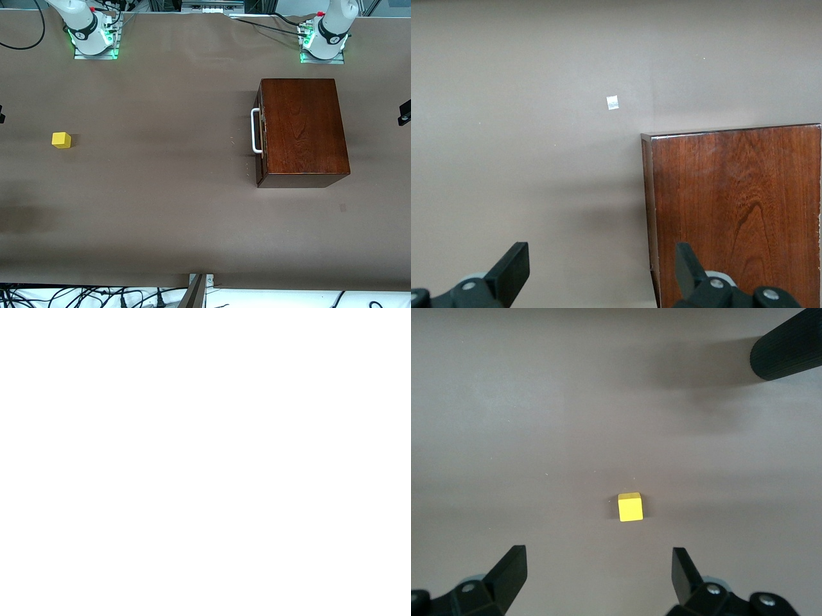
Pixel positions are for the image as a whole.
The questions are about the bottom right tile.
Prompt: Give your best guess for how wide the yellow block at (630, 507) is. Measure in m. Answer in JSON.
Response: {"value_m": 0.05}

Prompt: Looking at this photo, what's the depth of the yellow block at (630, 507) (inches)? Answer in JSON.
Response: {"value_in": 21}

